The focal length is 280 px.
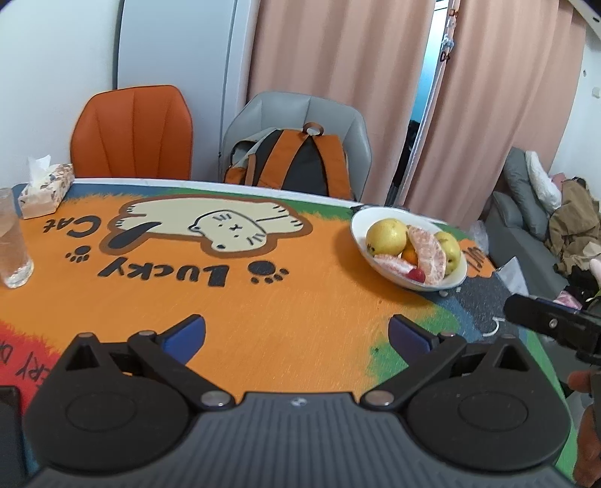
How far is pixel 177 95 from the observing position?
0.853m

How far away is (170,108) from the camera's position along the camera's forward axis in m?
0.849

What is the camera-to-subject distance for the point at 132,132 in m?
0.841

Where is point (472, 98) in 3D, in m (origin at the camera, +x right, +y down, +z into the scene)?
(1.069, -0.937, 1.277)

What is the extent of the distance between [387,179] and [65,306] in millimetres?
1730

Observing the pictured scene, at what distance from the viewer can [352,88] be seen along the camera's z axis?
133.6 centimetres

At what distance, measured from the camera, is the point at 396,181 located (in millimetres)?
1745

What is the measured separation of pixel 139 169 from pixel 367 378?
104.0cm

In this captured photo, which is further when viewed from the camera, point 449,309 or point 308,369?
point 449,309

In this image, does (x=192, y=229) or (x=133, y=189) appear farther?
(x=133, y=189)

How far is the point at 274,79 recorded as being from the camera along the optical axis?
1284 millimetres

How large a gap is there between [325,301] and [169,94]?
962mm

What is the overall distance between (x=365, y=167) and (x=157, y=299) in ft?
2.315

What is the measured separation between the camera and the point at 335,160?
77.2 cm

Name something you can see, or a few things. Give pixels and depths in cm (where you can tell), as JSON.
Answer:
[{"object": "orange chair", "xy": [131, 131], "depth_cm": 83.6}, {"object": "tissue box", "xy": [45, 186]}, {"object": "plastic cup", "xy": [12, 240]}, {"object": "backpack", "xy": [300, 161], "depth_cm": 76.8}]

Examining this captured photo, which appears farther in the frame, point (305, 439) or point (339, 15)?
point (339, 15)

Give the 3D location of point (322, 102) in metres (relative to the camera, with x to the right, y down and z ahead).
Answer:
(0.080, -0.500, 0.847)

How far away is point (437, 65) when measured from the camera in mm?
1196
